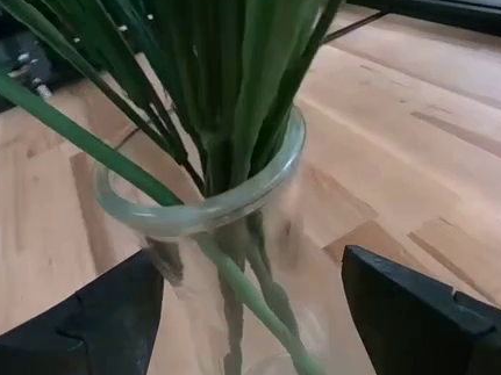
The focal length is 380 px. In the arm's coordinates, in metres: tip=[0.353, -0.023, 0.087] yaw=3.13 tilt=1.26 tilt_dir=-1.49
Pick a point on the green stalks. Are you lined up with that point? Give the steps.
Green stalks: at (228, 113)
Where the gripper would land if lowered straight down: (259, 258)
Offset right in the picture ≈ 0.005 m, ignoring height (the point only appears left of the landing spot because of the viewpoint)
Offset up in the picture ≈ -0.003 m
Picture right, in the arm's axes = (cos(yaw), sin(yaw)) = (cos(3.13), sin(3.13)) = (-1.000, 0.012)
Picture up, in the arm's axes = (-sin(yaw), cos(yaw)) = (-0.012, -1.000)
Move = offset right * picture right + offset up * picture up = 0.005 * (-1.000, 0.012) + (-0.003) * (-0.012, -1.000) = (-0.005, 0.003) m
Goal = tip + move = (0.353, -0.023) + (-0.005, 0.003) = (0.348, -0.020) m
Distance to move = sqrt((-0.005)^2 + 0.003^2) = 0.006 m
Lined up (within 0.02 m)? 0.006 < 0.02, so yes
